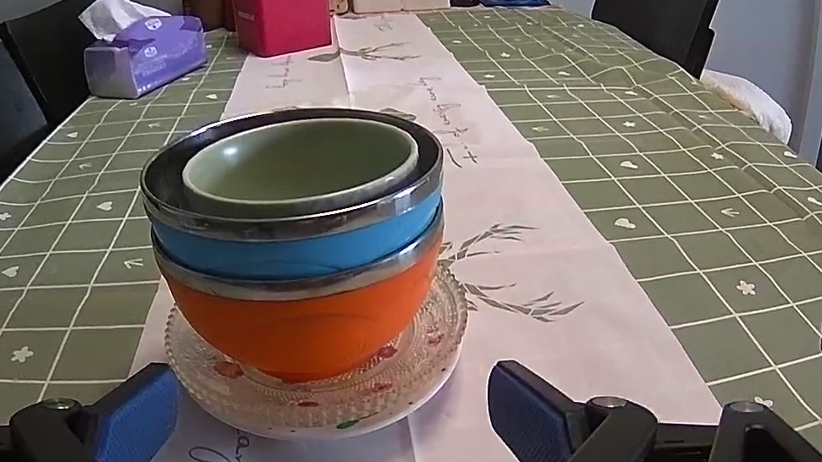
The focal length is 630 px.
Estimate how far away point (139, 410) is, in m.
0.118
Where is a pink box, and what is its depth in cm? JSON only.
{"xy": [279, 7], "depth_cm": 90.4}
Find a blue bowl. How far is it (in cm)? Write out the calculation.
Location: (294, 258)
Edge pixels: (169, 255), (427, 228)
Span in pixels = sqrt((427 - 169)^2 + (255 - 228)^2) = 259 px
Real span: about 10.1 cm
Depth = focal length * real span / span in pixels = 630 * 10.1 / 259 = 24.6 cm
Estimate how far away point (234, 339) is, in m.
0.252
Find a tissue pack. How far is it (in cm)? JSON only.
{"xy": [152, 52], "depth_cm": 80.9}
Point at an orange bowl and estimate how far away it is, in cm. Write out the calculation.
Location: (298, 338)
Edge pixels: (188, 319), (427, 289)
Span in pixels = sqrt((427 - 188)^2 + (319 - 289)^2) = 241 px
Real span: about 10.0 cm
Depth = focal length * real span / span in pixels = 630 * 10.0 / 241 = 26.1 cm
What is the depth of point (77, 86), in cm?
86.9
